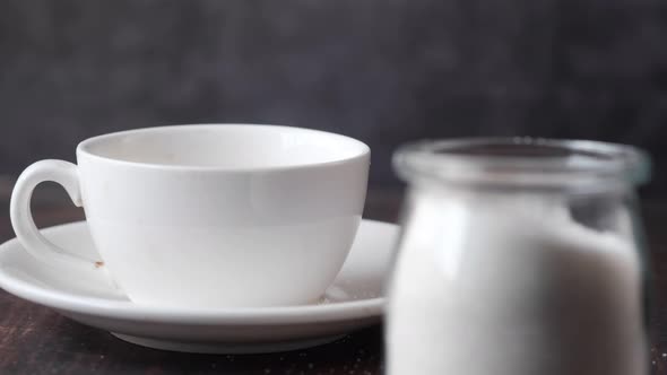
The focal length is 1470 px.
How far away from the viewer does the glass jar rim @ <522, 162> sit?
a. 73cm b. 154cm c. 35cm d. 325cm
c
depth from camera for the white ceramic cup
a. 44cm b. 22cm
a
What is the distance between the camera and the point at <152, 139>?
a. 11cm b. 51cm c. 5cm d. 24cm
b
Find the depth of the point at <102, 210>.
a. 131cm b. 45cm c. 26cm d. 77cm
b
